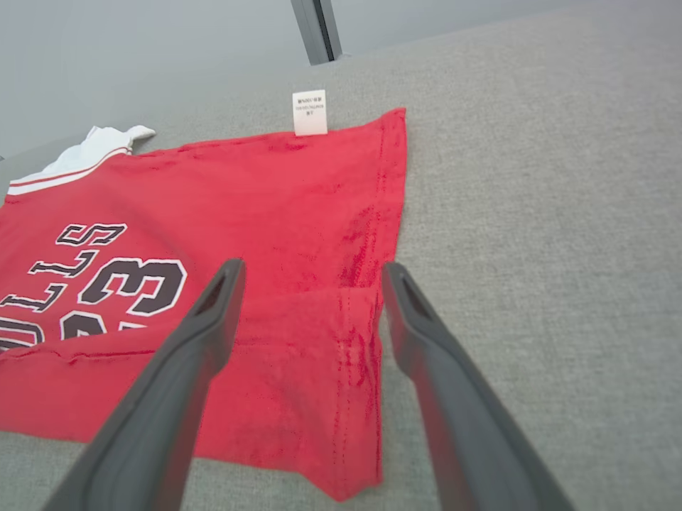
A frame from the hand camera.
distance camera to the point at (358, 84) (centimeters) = 31.7
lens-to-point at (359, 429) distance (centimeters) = 13.5
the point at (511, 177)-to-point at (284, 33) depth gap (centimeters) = 40.4
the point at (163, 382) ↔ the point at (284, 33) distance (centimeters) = 69.4
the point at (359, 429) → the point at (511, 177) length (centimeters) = 16.0
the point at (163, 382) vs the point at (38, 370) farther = point at (38, 370)
